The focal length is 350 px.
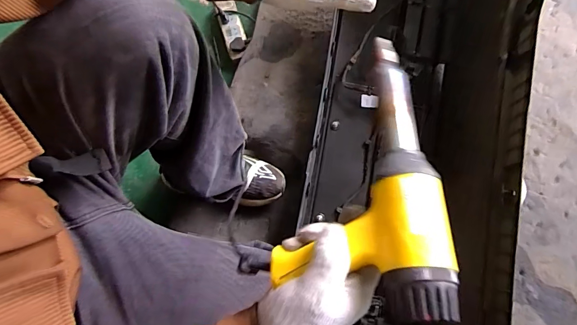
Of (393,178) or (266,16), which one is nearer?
(393,178)

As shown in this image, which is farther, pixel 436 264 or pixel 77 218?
pixel 77 218

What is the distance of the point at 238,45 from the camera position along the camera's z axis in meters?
0.856

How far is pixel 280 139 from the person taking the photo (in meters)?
0.823

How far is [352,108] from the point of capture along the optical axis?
0.863 m

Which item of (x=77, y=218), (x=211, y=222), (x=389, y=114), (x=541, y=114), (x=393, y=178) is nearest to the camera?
(x=393, y=178)

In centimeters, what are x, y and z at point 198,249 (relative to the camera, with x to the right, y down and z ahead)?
(-13.3, 12.9, 51.6)

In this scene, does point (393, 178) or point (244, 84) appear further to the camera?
point (244, 84)

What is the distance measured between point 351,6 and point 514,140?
40.9cm

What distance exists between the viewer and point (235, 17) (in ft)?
2.891

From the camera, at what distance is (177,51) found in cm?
37.3

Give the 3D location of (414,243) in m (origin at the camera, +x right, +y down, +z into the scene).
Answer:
(0.103, 0.066, 0.291)

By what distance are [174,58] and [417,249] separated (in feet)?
0.995

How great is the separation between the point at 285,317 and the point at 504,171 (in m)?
0.514

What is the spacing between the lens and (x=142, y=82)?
1.191 feet

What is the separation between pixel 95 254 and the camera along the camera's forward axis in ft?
1.422

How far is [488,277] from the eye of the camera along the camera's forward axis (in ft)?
1.992

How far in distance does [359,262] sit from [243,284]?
0.251 meters

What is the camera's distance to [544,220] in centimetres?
83.5

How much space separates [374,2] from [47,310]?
1.457 feet

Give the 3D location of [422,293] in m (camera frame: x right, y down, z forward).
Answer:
(0.103, 0.101, 0.274)

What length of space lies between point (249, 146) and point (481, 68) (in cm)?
57.2

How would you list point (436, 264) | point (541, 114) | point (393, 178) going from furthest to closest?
point (541, 114) > point (393, 178) > point (436, 264)
